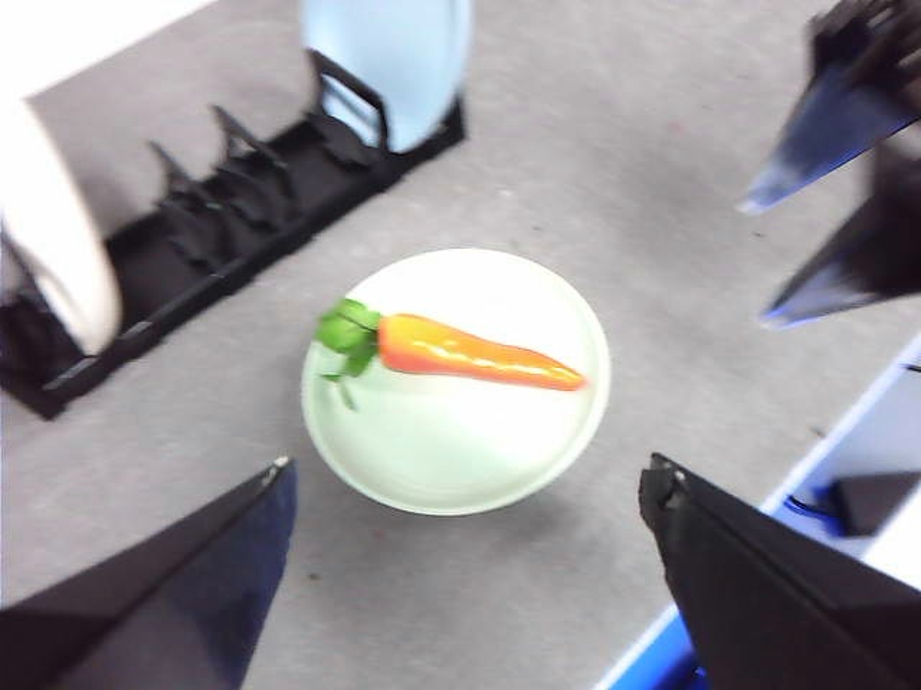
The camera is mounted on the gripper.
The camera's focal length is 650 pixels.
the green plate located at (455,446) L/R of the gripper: left
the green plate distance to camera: 0.43m
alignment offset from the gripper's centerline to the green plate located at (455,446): left: 0.01m, down: 0.14m
